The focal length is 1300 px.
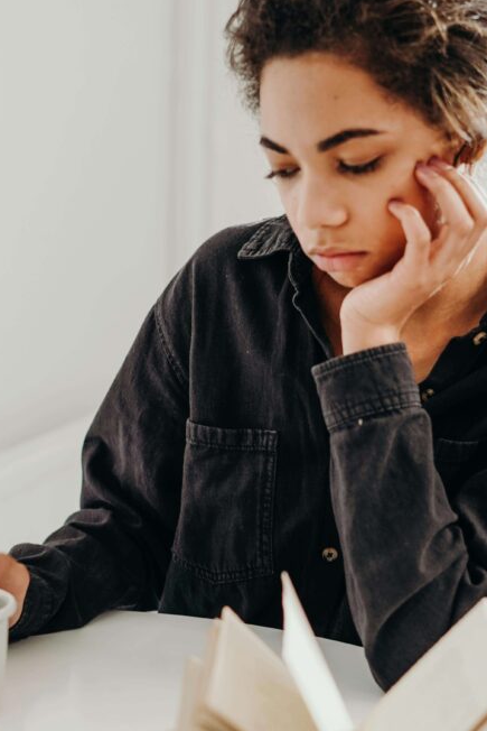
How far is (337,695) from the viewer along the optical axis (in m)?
0.86

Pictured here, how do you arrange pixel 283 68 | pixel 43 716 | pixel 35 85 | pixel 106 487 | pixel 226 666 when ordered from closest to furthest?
pixel 226 666 → pixel 43 716 → pixel 283 68 → pixel 106 487 → pixel 35 85

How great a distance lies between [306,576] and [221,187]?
143 cm

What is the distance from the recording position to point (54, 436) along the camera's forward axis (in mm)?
2173

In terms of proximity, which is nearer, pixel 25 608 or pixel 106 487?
pixel 25 608

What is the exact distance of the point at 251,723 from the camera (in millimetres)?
729

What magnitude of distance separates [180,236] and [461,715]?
1.95 meters

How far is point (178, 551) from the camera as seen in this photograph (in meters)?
1.31

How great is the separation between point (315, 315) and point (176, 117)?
1359mm

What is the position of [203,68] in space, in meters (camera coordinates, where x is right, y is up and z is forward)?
(-0.08, 0.58, 2.56)

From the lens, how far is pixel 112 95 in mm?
2338

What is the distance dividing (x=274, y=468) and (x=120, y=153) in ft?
3.99

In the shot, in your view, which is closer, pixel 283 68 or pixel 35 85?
pixel 283 68

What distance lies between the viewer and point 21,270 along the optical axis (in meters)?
2.10

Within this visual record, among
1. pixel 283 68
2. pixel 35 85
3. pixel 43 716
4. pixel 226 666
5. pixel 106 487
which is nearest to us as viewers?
pixel 226 666

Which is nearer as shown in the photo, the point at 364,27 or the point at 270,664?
the point at 270,664

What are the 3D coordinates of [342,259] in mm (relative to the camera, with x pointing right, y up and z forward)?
(89, 96, 1185)

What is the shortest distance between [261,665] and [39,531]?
1.34m

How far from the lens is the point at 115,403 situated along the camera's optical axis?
1.37 m

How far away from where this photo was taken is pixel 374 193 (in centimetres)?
114

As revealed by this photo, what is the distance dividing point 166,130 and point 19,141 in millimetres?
552

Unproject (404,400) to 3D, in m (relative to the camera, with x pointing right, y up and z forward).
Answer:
(0.14, -0.03, 1.11)

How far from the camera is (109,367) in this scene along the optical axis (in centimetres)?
244
